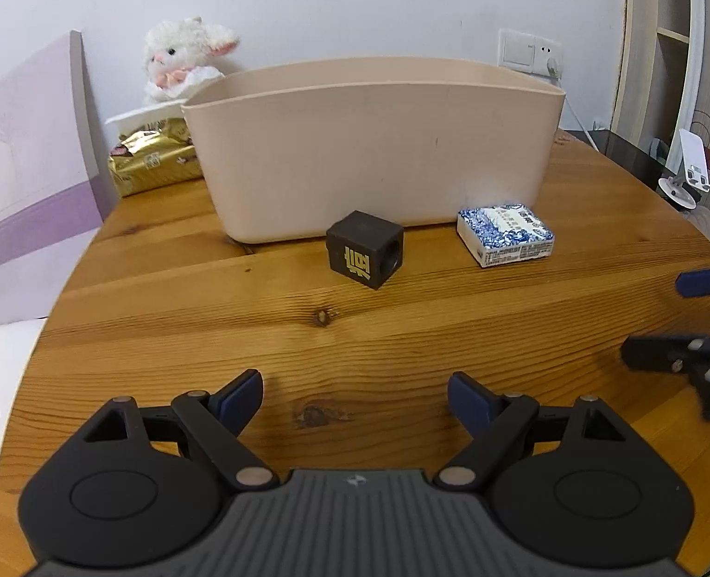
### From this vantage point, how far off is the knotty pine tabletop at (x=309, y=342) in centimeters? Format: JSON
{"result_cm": 20}

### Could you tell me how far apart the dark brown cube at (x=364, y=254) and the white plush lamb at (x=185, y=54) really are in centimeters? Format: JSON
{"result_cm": 43}

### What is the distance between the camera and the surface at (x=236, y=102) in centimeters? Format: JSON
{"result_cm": 17}

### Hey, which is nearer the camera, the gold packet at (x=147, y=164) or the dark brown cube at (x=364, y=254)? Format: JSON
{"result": "dark brown cube"}

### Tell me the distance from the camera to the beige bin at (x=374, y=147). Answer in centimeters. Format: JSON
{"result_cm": 21}

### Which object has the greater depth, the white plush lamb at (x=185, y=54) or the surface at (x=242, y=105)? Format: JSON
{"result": "white plush lamb at (x=185, y=54)"}

